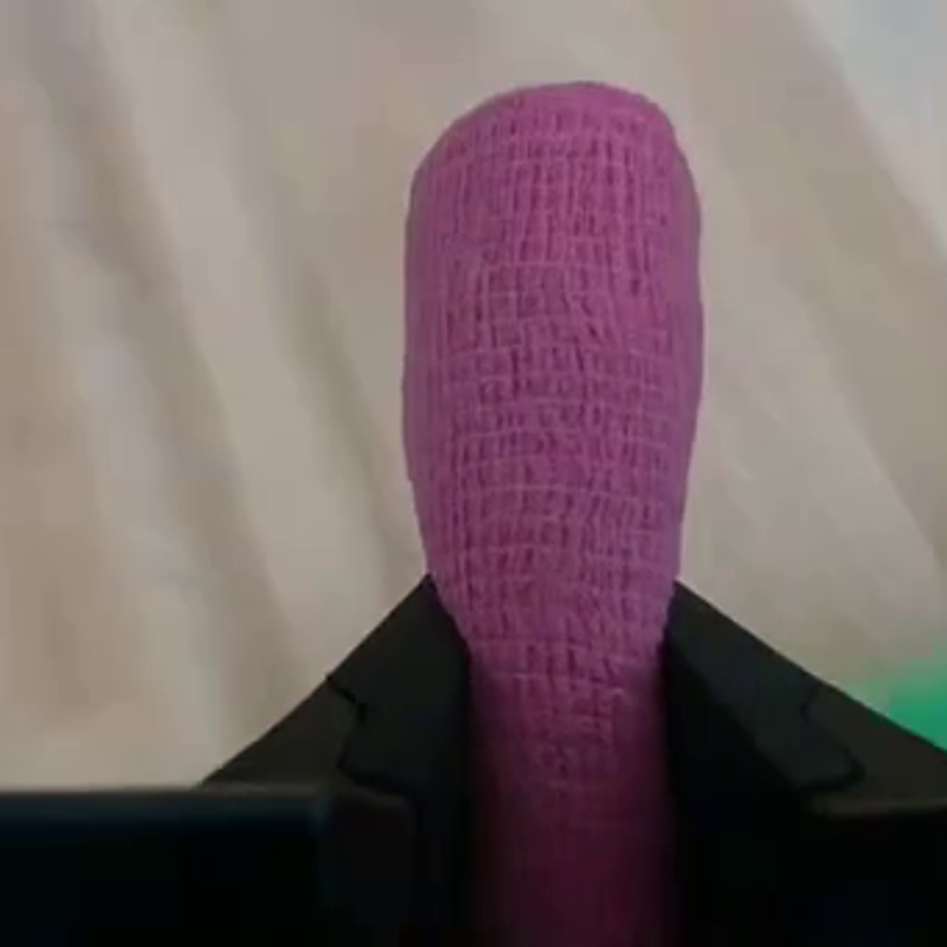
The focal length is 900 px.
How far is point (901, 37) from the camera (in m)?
0.277
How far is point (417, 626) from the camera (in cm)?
8.7
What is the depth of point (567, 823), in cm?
7.6
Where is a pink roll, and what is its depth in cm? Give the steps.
Position in the image: (551, 387)
Edge pixels: (416, 512), (680, 517)
Span in the image = sqrt((680 - 416)**2 + (517 - 512)**2) = 264 px
Real span ~ 2.6 cm
Distance = focal length * real span / span in the image = 900 * 2.6 / 264 = 8.9 cm
